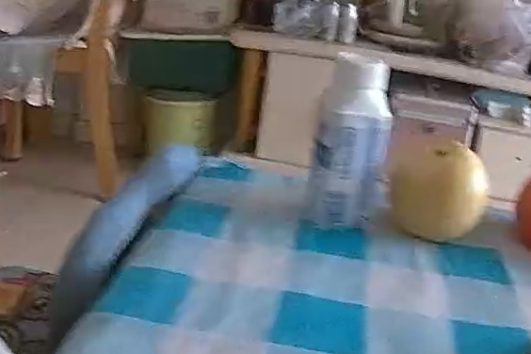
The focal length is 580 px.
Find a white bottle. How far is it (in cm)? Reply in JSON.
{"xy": [353, 127], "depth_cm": 42.1}
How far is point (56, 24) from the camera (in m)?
1.241
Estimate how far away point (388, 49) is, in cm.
136.8
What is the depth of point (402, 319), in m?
0.364
